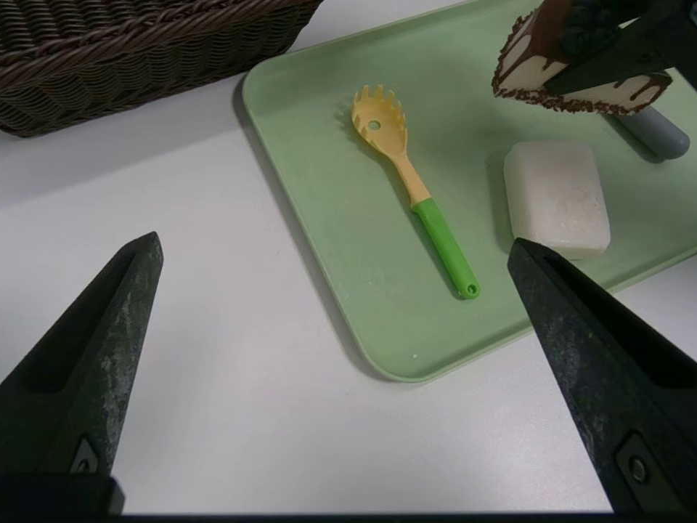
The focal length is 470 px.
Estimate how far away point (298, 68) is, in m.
0.376
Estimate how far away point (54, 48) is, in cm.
25.3
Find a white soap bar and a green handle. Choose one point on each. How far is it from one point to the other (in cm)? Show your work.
White soap bar: pixel (557, 211), depth ≈ 31.7 cm
Green handle: pixel (425, 209), depth ≈ 32.8 cm
Offset across the image ≈ 8.8 cm
Depth offset = 32.8 − 31.7 = 1.1 cm
Straight-line distance = √(offset across the image² + depth offset²) = √(8.8² + 1.1²) = 8.9 cm
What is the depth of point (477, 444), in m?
0.294
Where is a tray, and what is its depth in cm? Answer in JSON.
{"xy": [684, 202], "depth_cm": 36.0}
